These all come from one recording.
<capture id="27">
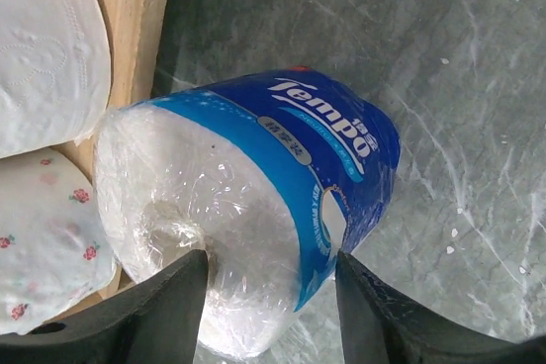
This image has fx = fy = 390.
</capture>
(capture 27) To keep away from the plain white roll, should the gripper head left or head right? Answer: right
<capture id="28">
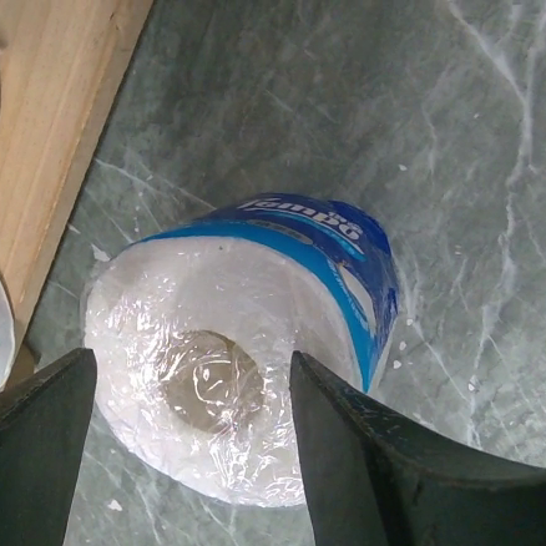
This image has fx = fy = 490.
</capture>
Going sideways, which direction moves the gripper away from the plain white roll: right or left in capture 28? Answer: right
